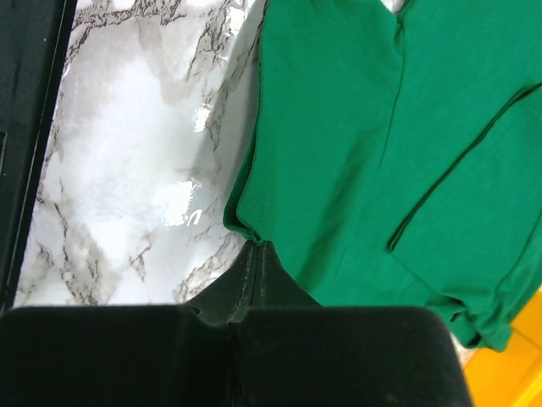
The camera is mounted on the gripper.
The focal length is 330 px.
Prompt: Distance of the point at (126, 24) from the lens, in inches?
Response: Depth: 6.2 in.

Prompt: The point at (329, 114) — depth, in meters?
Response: 0.207 m from the camera.

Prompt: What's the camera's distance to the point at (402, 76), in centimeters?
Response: Around 21.2 cm.

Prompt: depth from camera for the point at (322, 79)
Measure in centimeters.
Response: Looks like 19.7 cm.

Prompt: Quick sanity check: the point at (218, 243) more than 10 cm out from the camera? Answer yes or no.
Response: yes

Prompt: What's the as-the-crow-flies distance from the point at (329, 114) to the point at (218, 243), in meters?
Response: It comes to 0.110 m.

